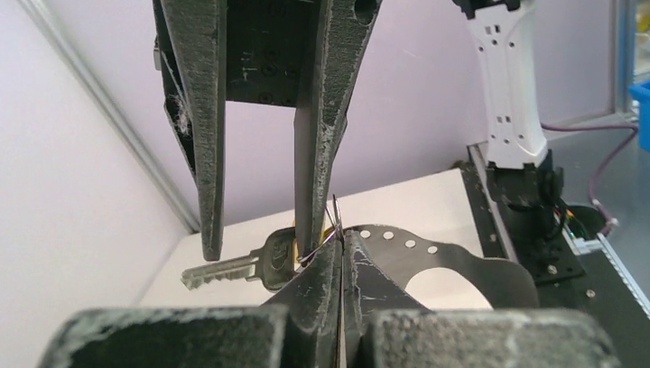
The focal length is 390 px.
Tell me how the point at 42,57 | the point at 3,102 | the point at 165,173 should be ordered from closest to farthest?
the point at 3,102 < the point at 42,57 < the point at 165,173

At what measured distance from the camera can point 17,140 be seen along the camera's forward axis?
0.699 meters

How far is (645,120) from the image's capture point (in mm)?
586

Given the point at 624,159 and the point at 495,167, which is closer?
the point at 495,167

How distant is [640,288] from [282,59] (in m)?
0.509

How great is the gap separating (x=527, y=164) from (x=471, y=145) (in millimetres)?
389

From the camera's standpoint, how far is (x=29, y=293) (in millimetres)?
654

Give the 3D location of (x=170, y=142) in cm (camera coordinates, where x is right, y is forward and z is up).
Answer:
(-36.3, 93.8, 9.8)

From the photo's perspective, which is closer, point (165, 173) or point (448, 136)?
point (448, 136)

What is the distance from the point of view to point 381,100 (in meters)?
0.816

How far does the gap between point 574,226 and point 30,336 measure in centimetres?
86.1

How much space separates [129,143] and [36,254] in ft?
1.080

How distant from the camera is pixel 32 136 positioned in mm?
725

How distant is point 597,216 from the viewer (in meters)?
0.541

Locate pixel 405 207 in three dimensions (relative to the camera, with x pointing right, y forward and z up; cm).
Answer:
(16.0, 75.6, -4.7)

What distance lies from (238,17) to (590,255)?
0.544m

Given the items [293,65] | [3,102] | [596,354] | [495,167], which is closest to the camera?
[596,354]

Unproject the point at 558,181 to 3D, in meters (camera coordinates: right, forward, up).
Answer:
(0.296, 0.472, 0.003)

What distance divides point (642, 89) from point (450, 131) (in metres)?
0.343

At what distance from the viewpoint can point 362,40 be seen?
0.122 meters

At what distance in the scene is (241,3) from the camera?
0.143 metres

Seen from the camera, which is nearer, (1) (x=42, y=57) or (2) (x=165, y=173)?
(1) (x=42, y=57)

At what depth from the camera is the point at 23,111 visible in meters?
0.721
